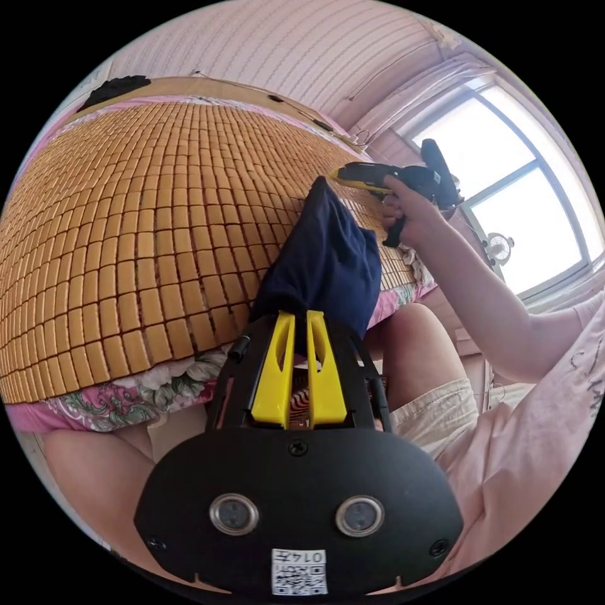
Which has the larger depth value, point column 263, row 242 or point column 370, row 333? point column 370, row 333
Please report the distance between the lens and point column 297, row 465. about 0.041 meters
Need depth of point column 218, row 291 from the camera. about 0.174 meters
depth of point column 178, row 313 about 0.144 meters
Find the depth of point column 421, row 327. about 0.338 meters
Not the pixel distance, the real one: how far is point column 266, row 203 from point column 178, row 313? about 0.216 meters
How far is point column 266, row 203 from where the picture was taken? about 0.254 meters
